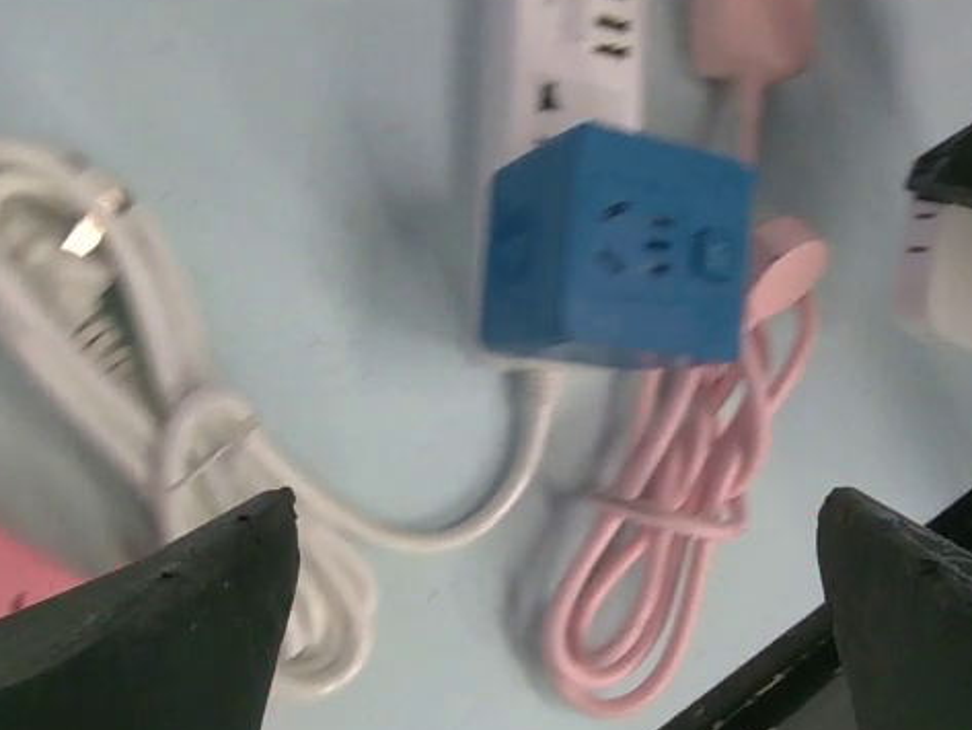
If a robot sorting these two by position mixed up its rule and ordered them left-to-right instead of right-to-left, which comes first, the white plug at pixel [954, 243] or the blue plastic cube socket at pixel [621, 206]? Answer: The blue plastic cube socket.
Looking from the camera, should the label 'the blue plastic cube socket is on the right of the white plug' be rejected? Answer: Yes.
